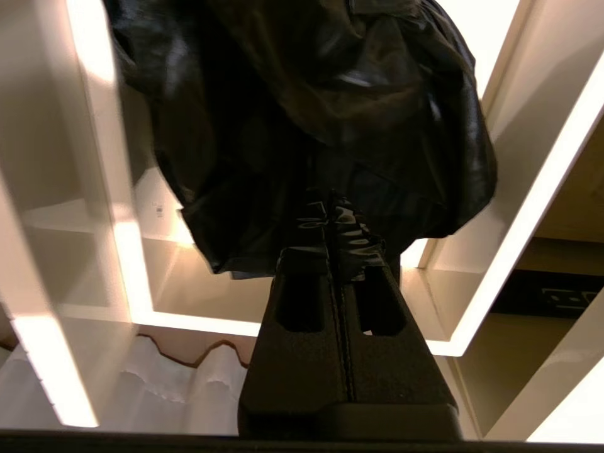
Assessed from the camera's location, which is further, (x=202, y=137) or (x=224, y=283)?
(x=224, y=283)

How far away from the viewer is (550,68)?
166mm

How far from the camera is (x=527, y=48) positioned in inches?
7.17

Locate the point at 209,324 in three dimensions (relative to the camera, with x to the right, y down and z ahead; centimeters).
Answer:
(-5.7, 6.0, 24.6)

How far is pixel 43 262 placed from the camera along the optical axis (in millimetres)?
155

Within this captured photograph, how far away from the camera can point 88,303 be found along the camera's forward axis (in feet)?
0.626

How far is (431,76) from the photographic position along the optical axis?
15.8 centimetres

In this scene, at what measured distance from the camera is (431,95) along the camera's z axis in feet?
0.522

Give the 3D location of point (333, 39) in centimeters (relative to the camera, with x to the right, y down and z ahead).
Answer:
(1.1, -6.5, 14.0)

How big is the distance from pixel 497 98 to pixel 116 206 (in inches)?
7.98

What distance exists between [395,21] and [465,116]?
44 millimetres

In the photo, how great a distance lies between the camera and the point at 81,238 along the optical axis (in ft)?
0.594

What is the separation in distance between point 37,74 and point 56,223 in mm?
57

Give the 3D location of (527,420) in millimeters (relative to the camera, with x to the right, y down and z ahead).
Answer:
(99, 85, 179)

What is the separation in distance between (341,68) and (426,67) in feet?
0.116

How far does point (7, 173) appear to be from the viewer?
133 mm

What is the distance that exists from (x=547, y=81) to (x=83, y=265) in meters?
0.216

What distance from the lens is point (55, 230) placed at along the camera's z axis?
0.161 m

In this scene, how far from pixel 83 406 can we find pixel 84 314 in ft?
0.165

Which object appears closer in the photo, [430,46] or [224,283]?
[430,46]
